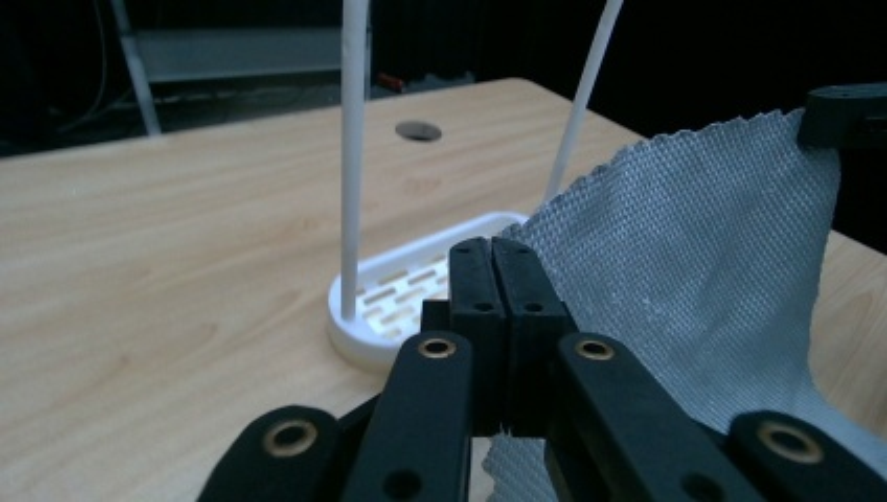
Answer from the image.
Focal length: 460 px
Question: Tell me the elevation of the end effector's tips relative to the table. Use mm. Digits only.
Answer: 134

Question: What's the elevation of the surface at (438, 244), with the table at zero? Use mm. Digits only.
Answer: 23

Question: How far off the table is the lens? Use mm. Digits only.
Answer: 210

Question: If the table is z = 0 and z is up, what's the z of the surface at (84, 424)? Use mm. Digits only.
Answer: 0

